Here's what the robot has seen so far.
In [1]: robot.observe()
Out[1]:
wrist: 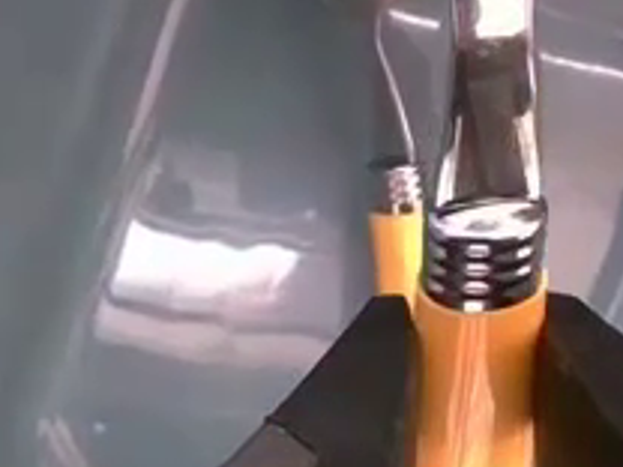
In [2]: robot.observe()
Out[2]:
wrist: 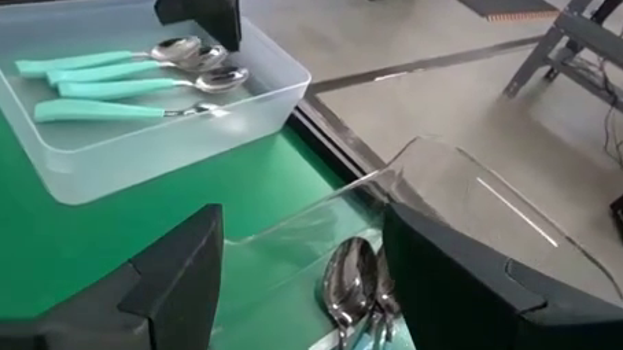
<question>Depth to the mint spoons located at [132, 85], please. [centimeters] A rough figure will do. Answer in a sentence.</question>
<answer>The z-distance from the camera to the mint spoons located at [132, 85] is 42 cm.</answer>
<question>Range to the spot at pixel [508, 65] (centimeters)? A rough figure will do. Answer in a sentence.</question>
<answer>The spot at pixel [508, 65] has a depth from the camera of 300 cm.</answer>
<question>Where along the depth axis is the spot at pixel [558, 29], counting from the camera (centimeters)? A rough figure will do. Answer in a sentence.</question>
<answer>Along the camera's viewing axis, the spot at pixel [558, 29] is 252 cm out.</answer>
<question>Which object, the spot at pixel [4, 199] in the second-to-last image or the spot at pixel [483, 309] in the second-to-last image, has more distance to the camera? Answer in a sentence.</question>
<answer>Of the spot at pixel [4, 199] in the second-to-last image and the spot at pixel [483, 309] in the second-to-last image, the camera is farther from the spot at pixel [4, 199] in the second-to-last image.</answer>
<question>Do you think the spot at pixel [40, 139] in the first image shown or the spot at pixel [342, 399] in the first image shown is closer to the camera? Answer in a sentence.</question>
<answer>From the camera's viewpoint, the closer of the spot at pixel [40, 139] in the first image shown and the spot at pixel [342, 399] in the first image shown is the spot at pixel [342, 399] in the first image shown.</answer>
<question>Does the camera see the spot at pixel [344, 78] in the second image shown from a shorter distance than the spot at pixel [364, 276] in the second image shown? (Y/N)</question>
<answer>N.</answer>
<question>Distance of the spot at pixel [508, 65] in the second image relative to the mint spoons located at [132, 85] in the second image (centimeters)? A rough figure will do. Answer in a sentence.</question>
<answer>The actual distance between the mint spoons located at [132, 85] in the second image and the spot at pixel [508, 65] in the second image is close to 303 cm.</answer>
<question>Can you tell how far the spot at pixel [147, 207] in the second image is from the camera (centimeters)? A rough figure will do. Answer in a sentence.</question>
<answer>The range from the camera to the spot at pixel [147, 207] in the second image is 35 cm.</answer>
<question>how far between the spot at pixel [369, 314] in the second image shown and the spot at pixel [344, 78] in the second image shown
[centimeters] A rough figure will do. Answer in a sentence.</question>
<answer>The distance from the spot at pixel [369, 314] in the second image shown to the spot at pixel [344, 78] in the second image shown is 198 cm.</answer>
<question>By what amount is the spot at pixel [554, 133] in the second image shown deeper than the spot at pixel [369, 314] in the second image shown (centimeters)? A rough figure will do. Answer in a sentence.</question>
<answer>The front-to-back separation from the spot at pixel [369, 314] in the second image shown back to the spot at pixel [554, 133] in the second image shown is 222 cm.</answer>
